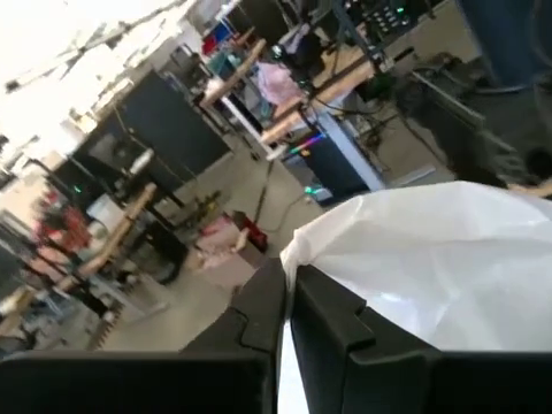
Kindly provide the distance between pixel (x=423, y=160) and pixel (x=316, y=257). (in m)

Approximately 2.66 m.

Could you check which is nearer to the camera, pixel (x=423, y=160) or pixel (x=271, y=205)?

Pixel (x=423, y=160).

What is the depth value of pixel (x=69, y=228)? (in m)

Approximately 3.77 m.

